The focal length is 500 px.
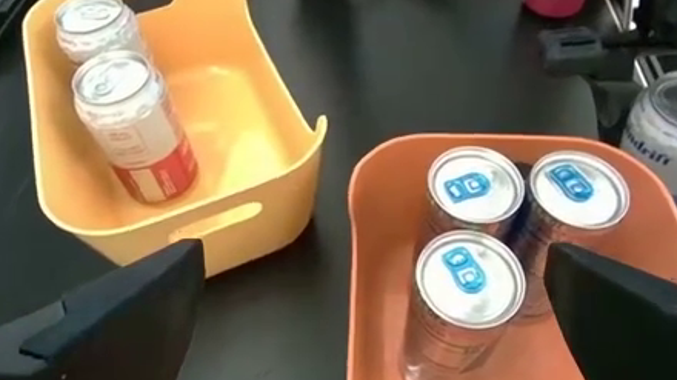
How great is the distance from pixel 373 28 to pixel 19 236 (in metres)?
0.41

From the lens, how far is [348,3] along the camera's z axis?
600 mm

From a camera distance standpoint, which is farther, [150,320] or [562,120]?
[562,120]

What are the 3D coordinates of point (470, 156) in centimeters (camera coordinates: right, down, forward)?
(7.6, -2.0, 28.8)

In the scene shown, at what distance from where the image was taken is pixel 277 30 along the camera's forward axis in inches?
22.58

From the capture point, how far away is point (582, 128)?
474 millimetres

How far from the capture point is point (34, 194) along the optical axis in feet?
1.47

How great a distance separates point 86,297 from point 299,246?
335 mm

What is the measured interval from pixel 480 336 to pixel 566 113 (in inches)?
13.08

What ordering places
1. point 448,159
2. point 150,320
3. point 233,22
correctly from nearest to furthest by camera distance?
point 150,320 → point 448,159 → point 233,22

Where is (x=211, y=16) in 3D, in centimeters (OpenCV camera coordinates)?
(-12.4, -16.9, 47.9)

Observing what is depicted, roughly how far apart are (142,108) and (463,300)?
24.7 centimetres

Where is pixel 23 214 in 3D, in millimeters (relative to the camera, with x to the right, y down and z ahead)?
(-280, 22, 436)

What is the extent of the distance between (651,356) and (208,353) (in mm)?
327

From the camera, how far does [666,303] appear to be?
0.08 meters

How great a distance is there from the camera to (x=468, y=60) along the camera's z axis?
53.5 cm

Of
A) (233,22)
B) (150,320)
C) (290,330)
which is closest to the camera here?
(150,320)

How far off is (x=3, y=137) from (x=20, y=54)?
133mm

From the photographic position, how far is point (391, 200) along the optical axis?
34.7 centimetres

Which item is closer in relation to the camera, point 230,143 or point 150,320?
point 150,320

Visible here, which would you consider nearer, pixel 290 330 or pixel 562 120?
pixel 290 330

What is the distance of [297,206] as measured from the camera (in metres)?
0.36

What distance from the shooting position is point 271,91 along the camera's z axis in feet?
1.43
